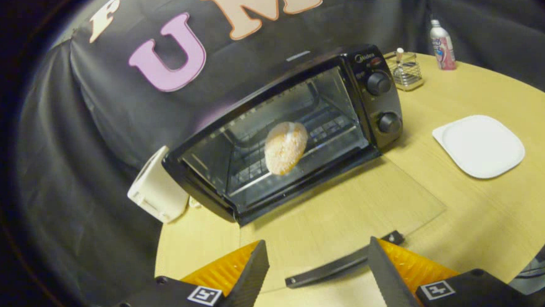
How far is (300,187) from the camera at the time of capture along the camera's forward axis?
0.297m

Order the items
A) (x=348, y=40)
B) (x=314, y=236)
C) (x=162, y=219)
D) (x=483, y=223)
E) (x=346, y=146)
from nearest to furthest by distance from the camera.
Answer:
(x=483, y=223), (x=314, y=236), (x=346, y=146), (x=162, y=219), (x=348, y=40)

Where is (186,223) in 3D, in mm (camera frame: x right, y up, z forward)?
(-221, -189, 442)

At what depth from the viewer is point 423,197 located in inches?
7.76

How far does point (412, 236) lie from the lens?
0.172 meters

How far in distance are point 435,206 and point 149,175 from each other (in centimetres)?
58.2

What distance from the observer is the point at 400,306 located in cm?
5.0

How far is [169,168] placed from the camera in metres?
0.248

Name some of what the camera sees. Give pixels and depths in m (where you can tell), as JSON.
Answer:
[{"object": "round wooden table", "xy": [493, 212]}, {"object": "empty white square plate", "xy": [478, 145], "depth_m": 0.182}, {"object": "small glass holder", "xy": [408, 71]}, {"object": "black toaster oven", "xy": [379, 101], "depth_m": 0.230}, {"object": "white-and-pink bottle", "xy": [442, 45], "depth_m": 0.314}]

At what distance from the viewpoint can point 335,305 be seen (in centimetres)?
15.7

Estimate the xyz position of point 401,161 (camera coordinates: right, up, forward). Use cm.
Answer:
(19.1, -1.2, 25.7)

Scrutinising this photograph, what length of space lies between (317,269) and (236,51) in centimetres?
70.1

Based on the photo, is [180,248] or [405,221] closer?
[405,221]

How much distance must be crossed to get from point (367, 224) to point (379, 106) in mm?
180

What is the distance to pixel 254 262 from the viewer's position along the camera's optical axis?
0.361 feet

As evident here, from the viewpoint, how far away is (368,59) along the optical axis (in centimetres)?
19.7

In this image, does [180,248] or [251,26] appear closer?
[180,248]

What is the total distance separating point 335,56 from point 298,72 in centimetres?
4.9
